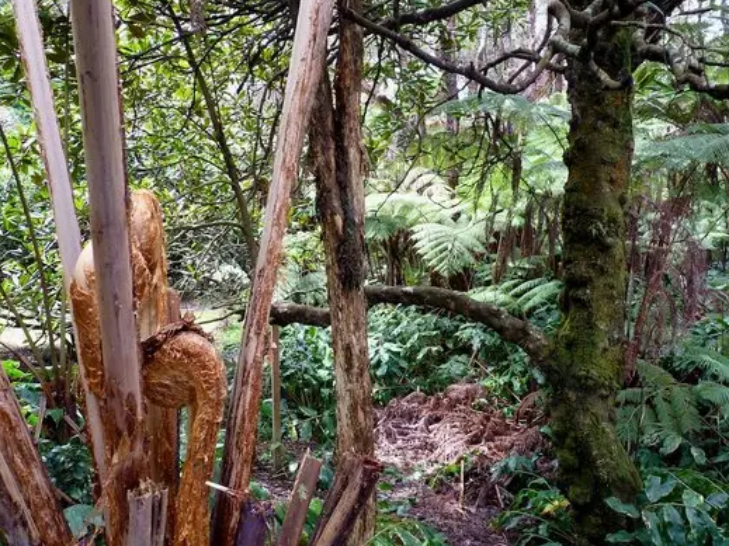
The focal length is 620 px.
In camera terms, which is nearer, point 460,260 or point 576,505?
point 576,505

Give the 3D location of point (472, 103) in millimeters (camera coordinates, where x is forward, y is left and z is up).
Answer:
(2545, -445, 698)

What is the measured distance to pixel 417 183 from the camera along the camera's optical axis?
234 inches

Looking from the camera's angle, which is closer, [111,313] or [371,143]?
[111,313]

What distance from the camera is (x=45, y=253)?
3395 mm

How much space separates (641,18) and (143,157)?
2559 millimetres

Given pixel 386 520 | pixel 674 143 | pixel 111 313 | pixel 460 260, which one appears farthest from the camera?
pixel 460 260

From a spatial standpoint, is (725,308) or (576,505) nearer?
(576,505)

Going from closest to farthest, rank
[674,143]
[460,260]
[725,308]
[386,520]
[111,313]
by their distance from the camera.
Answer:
1. [111,313]
2. [386,520]
3. [674,143]
4. [725,308]
5. [460,260]

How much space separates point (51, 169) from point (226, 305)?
2.36 meters

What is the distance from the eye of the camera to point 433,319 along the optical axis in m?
5.49

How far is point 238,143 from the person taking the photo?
3.70 meters

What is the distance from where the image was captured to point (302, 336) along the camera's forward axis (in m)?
5.50

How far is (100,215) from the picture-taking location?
0.58 m

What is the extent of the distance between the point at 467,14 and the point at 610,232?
85.3 inches

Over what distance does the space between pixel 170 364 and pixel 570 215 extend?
203 cm

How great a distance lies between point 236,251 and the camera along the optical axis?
4.02 metres

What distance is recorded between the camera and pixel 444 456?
3.75 m

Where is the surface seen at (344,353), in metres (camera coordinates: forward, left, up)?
(1.76, 0.06, -0.23)

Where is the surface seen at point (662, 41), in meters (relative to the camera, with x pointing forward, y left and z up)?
(2.97, -1.43, 1.11)

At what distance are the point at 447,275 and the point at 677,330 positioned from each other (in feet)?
7.20

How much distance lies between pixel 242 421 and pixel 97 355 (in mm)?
190

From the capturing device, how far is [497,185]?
3.84 m
